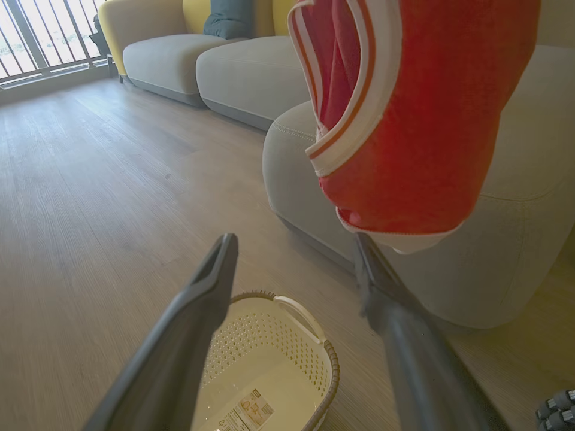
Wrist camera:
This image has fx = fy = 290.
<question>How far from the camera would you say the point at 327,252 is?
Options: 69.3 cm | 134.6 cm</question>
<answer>69.3 cm</answer>
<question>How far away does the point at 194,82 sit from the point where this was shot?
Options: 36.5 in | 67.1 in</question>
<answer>67.1 in</answer>
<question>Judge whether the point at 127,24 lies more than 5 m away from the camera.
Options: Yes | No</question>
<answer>No</answer>
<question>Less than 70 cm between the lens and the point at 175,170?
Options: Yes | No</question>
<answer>No</answer>
